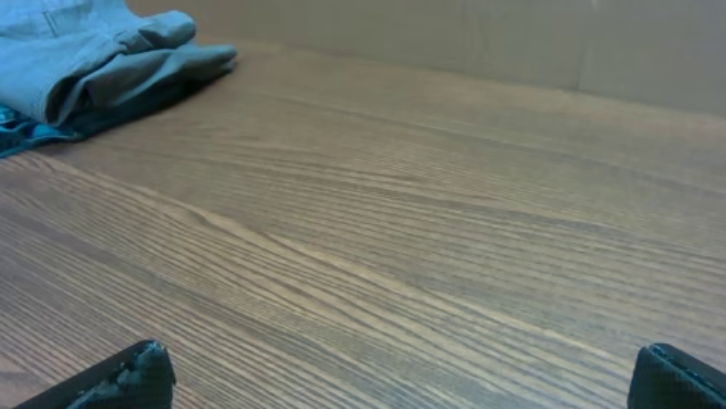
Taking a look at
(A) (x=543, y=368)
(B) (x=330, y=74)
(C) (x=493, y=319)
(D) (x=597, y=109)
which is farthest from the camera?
(B) (x=330, y=74)

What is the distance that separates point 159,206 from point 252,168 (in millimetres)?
88

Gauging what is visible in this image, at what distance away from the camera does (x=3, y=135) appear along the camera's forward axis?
51.3cm

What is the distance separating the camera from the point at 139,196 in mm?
454

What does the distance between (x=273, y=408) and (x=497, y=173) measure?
28.0cm

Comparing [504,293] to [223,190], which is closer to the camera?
[504,293]

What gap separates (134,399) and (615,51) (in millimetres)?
584

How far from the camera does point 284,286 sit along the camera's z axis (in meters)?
0.35

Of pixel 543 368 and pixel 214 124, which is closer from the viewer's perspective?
pixel 543 368

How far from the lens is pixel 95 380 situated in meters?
0.08

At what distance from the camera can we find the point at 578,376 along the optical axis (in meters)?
0.27

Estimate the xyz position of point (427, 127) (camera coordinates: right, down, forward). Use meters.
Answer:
(0.070, -0.083, 0.524)

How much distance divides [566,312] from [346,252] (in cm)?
15.9

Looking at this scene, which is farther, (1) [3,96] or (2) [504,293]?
(1) [3,96]

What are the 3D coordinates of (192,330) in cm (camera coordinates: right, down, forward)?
(-10.7, 7.9, 32.4)

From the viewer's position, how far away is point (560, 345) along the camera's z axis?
292 mm

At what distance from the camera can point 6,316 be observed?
34.6 cm

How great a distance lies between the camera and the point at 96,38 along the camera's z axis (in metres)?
0.53

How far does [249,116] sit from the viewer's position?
56.9 centimetres

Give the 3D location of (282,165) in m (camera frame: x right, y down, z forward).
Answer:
(-0.076, -0.038, 0.480)

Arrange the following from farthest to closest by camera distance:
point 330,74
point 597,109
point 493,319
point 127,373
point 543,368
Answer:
point 330,74 > point 597,109 > point 493,319 > point 543,368 > point 127,373

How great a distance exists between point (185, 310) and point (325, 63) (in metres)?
0.46

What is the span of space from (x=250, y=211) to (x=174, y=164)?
0.12m
